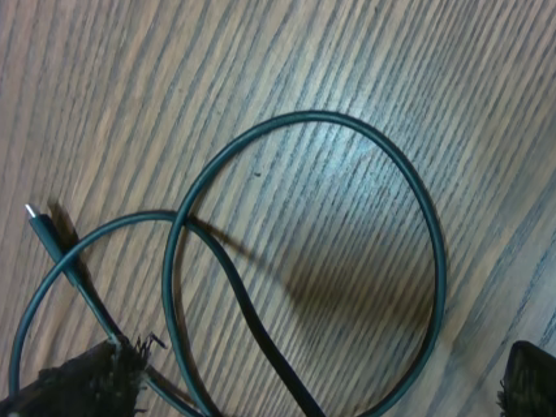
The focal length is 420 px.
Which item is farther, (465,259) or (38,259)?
(38,259)

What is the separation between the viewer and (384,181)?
0.147m

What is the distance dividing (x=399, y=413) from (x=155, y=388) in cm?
10.6

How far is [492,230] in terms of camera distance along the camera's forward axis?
13.5 centimetres

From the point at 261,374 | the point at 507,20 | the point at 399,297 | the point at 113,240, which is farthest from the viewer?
the point at 113,240

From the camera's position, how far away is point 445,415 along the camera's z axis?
14.8cm

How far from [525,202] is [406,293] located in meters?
0.051

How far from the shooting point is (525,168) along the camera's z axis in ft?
0.425

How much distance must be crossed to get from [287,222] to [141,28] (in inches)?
3.93

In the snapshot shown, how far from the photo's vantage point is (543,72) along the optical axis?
0.409 ft

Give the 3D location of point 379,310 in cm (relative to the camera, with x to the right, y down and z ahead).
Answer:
(3.8, 3.8, 15.3)

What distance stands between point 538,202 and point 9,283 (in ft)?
0.781

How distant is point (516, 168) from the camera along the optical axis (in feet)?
0.429

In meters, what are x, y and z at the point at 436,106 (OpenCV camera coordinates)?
(0.054, -0.035, 0.138)

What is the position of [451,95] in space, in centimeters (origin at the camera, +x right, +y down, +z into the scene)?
(5.8, -3.8, 13.6)

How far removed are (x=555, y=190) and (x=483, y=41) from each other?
2.14 inches

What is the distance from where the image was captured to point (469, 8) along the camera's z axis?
0.430ft

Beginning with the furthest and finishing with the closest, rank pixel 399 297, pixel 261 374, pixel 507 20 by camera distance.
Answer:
1. pixel 261 374
2. pixel 399 297
3. pixel 507 20

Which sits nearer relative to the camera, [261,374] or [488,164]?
[488,164]

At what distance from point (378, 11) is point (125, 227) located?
13.6 centimetres

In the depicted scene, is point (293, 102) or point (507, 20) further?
point (293, 102)

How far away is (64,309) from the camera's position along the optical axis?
8.31 inches

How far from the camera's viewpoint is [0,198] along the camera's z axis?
0.219 meters
